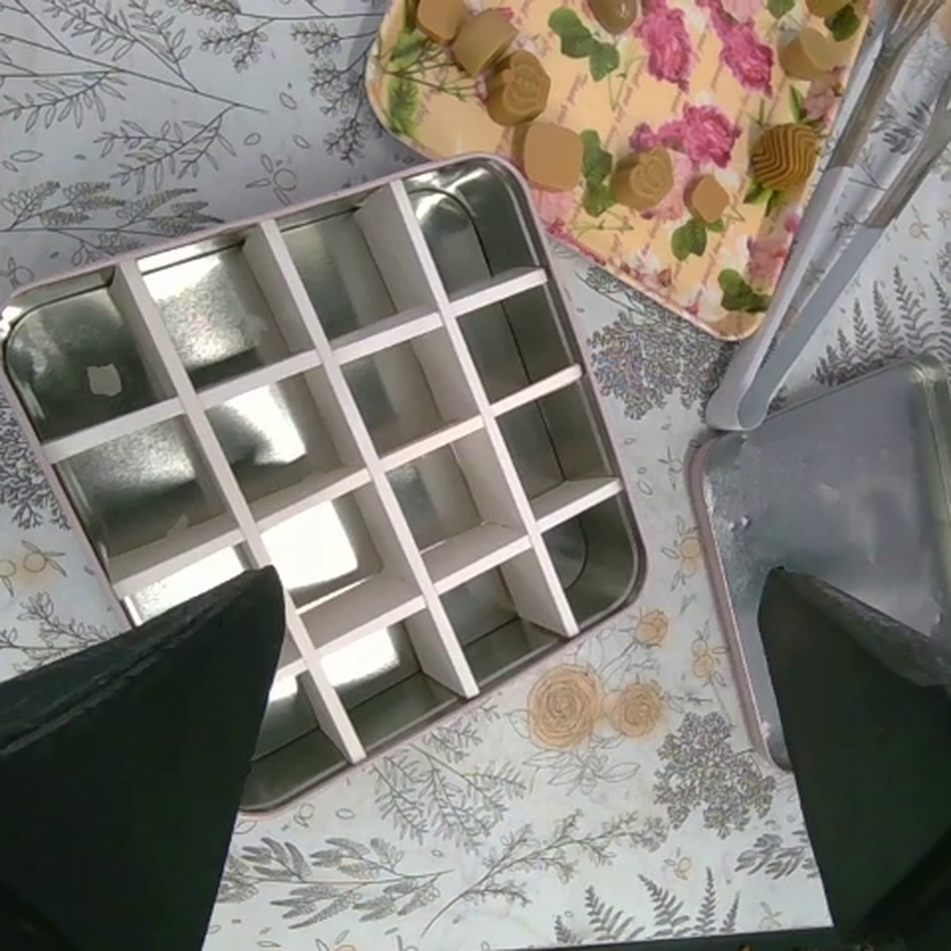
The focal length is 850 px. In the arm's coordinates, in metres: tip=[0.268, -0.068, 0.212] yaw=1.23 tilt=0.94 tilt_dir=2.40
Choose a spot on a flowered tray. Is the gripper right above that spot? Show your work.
Flowered tray: at (680, 84)
Spot straight below the gripper: (283, 518)
Gap right in the picture ≈ 0.180 m
Gap up in the picture ≈ 0.198 m
Picture right, in the arm's axes = (cos(yaw), sin(yaw)) = (cos(1.23), sin(1.23)) = (0.334, 0.942)
Picture up, in the arm's axes = (-sin(yaw), cos(yaw)) = (-0.942, 0.334)
Move = gap right * picture right + gap up * picture up = 0.180 * (0.334, 0.942) + 0.198 * (-0.942, 0.334) = (-0.126, 0.236) m
New position = tip + move = (0.268, -0.068) + (-0.126, 0.236) = (0.142, 0.168) m
Length of the move = sqrt((-0.126)^2 + 0.236^2) = 0.268 m
Lined up (within 0.02 m)? 0.268 >= 0.02, so no
